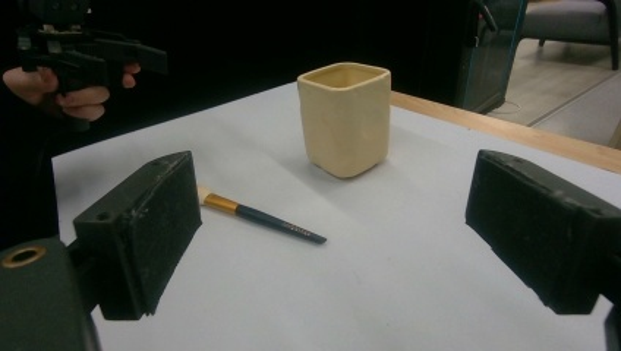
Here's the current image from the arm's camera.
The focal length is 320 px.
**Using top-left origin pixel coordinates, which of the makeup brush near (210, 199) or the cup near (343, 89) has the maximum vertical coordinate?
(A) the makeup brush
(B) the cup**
A

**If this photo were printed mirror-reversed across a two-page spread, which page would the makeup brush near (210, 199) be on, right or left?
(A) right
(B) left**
A

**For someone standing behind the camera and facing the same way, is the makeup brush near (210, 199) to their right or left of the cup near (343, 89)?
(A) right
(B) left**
B

